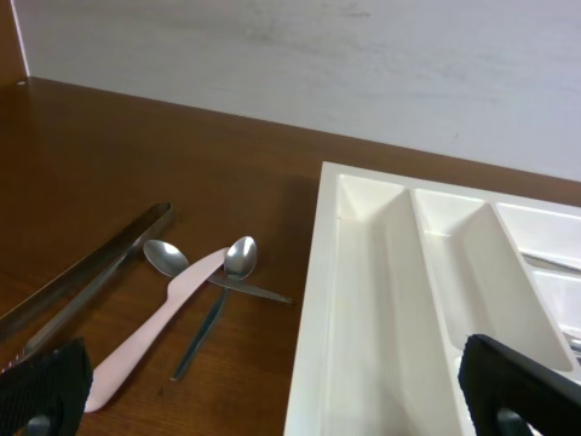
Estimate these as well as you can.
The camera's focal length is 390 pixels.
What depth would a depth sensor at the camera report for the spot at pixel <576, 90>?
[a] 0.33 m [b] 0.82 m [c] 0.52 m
[c] 0.52 m
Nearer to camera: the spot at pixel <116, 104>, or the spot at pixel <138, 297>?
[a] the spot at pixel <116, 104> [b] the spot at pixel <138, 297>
[b] the spot at pixel <138, 297>
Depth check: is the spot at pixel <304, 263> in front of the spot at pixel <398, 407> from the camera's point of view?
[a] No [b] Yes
[a] No
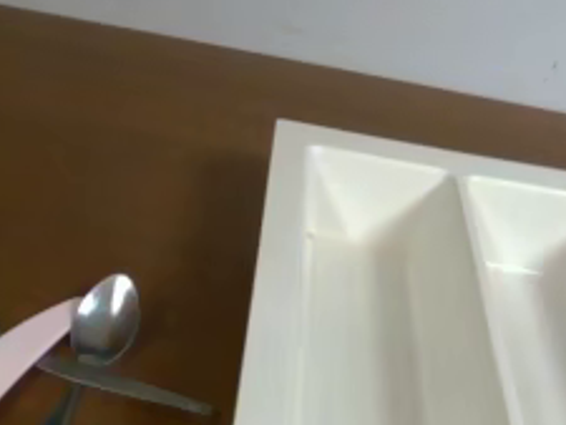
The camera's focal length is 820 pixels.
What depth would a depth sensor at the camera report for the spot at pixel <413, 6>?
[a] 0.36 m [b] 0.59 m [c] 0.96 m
[b] 0.59 m
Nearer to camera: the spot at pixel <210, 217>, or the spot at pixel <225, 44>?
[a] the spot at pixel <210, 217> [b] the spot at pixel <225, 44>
[a] the spot at pixel <210, 217>
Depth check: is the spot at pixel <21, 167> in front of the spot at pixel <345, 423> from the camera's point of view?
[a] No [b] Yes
[a] No
